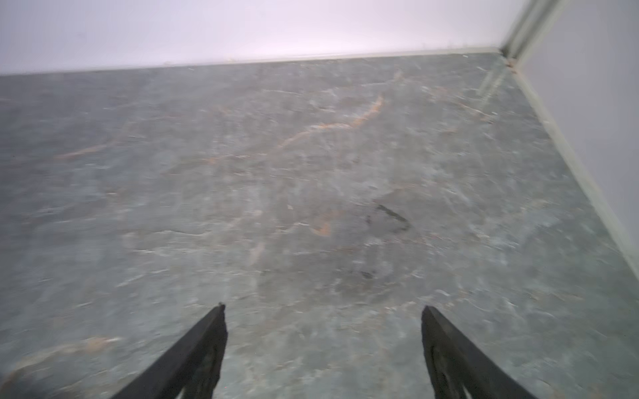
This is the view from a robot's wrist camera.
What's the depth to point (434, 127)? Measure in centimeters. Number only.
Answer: 31.6
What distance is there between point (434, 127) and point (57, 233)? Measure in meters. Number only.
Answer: 0.496
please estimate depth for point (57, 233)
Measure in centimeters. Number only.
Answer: 26.8
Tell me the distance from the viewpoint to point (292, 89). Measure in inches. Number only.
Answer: 14.5
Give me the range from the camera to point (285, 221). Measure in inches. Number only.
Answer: 10.3
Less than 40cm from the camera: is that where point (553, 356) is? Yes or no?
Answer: yes
